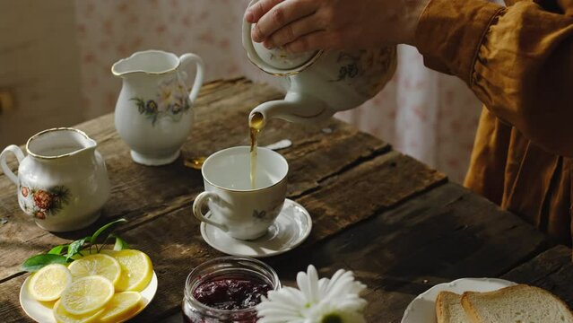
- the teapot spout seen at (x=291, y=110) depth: 1.29 m
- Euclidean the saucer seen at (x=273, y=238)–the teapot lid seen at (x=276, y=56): 0.22 m
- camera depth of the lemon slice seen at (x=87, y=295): 1.16 m
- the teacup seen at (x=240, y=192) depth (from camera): 1.25 m
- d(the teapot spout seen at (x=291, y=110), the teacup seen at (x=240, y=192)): 0.12 m
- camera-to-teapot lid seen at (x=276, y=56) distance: 1.25 m
